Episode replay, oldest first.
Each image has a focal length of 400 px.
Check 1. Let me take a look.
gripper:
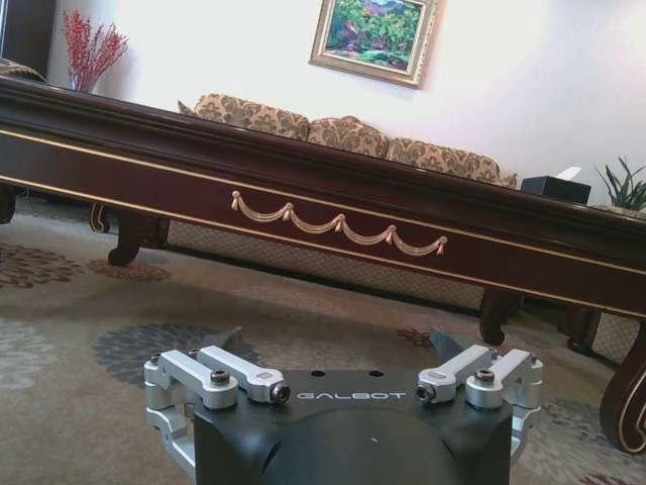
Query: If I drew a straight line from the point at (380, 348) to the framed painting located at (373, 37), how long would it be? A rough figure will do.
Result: 2.3 meters
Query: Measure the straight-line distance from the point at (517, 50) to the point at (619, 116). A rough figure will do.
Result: 0.9 meters
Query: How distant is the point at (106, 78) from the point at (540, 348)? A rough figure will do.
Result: 3.1 meters
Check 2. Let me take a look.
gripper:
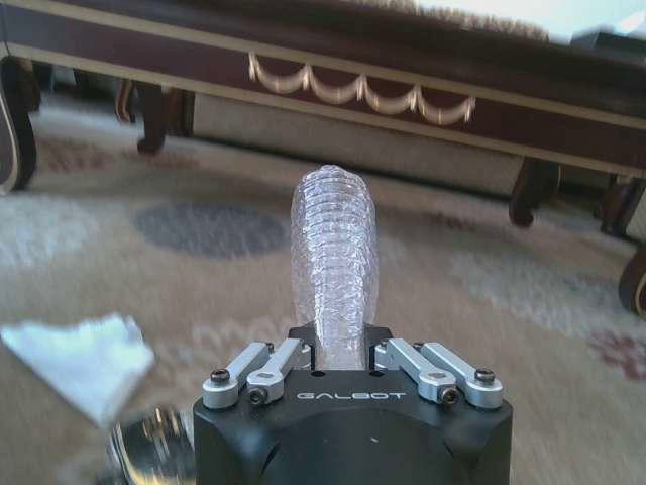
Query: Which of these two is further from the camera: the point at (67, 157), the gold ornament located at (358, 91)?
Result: The point at (67, 157)
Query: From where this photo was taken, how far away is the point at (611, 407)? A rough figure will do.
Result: 0.6 meters
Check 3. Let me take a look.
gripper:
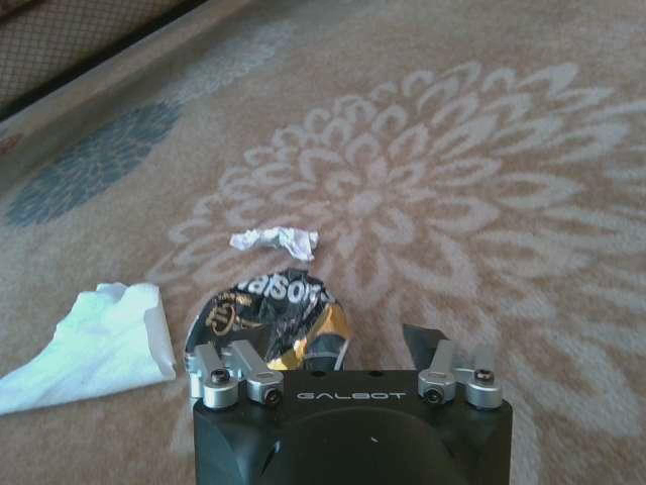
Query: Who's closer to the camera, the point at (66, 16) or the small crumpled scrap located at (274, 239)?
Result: The small crumpled scrap located at (274, 239)
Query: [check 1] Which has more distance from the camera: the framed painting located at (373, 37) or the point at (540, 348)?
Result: The framed painting located at (373, 37)
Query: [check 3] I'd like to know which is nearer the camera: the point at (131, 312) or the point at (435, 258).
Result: The point at (435, 258)
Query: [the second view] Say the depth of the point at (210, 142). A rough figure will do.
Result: 2.0 meters
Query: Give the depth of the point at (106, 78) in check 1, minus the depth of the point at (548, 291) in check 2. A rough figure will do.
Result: 1.8 meters
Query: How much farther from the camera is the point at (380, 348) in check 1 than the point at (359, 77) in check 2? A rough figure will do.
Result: 0.5 meters
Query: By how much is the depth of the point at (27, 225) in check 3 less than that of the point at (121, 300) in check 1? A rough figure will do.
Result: 0.5 meters
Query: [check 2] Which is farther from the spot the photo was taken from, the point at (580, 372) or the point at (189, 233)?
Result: The point at (189, 233)
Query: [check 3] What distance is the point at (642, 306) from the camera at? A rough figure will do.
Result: 0.2 meters
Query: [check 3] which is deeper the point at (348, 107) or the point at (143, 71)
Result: The point at (143, 71)
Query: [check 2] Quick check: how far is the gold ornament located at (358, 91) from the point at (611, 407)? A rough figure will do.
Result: 0.7 meters
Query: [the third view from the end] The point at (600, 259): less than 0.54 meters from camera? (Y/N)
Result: N
